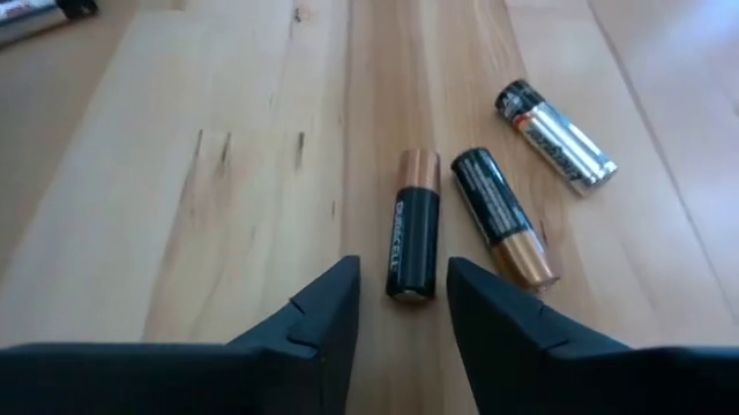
From the camera's view, to catch the black-and-silver battery seen at 558,134 before it topples sideways into the black-and-copper battery seen at 412,226, put the support on its right or left side?
(A) right
(B) left
B
Working right-to-left across the frame, which of the black-and-silver battery seen at 558,134 and the black-and-copper battery seen at 412,226 gets handled last, the black-and-silver battery seen at 558,134 or the black-and-copper battery seen at 412,226?
(A) the black-and-silver battery
(B) the black-and-copper battery
B
